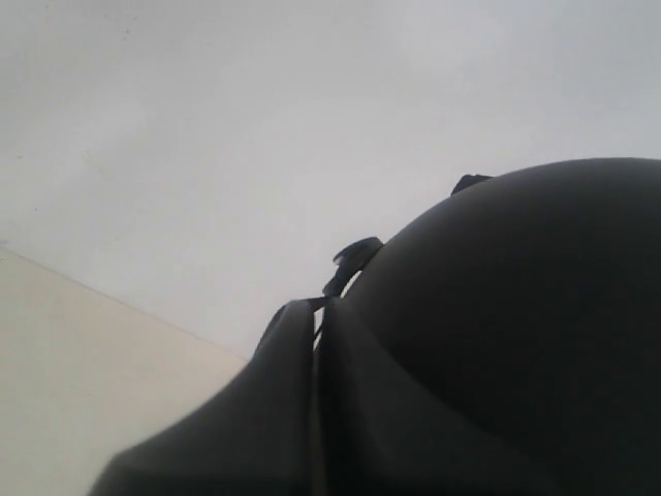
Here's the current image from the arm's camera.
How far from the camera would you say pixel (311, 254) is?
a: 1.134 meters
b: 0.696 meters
b
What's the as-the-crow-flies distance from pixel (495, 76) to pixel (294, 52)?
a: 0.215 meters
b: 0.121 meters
a
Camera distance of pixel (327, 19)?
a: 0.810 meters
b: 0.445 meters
b
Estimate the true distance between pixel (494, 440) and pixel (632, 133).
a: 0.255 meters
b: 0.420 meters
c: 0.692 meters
c
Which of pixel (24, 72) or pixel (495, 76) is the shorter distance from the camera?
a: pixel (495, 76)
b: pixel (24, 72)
b
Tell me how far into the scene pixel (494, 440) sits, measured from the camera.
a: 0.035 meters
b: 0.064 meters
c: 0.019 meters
b
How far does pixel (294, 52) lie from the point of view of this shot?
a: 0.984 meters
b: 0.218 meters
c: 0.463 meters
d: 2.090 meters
c
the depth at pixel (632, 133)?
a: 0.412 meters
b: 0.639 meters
b
